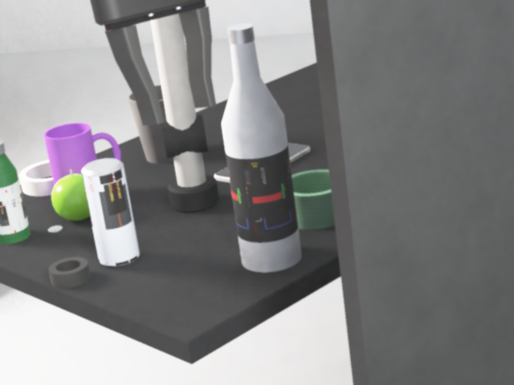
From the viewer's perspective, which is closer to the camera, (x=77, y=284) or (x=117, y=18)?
(x=117, y=18)

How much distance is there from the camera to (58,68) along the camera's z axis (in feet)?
16.86

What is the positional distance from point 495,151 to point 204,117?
94.5 cm

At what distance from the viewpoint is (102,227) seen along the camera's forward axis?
152.1 centimetres

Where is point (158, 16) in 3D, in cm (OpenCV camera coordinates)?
(-9.0, -16.2, 110.1)

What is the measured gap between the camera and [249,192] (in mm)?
1439

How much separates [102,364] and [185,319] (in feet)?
4.42

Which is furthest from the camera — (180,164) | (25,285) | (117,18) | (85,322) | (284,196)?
(85,322)

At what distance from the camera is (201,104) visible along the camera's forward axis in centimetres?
114.2

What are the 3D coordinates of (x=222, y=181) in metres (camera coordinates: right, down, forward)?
(-0.052, -0.016, 1.781)

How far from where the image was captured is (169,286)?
1473 millimetres

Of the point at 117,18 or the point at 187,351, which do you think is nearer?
the point at 117,18

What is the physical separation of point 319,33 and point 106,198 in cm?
57.4

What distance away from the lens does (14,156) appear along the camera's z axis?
4.12 metres

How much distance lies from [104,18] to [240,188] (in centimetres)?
43.0

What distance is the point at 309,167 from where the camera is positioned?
5.874 feet

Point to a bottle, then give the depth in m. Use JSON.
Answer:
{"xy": [259, 164], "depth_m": 1.422}

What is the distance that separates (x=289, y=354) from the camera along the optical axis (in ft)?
8.60
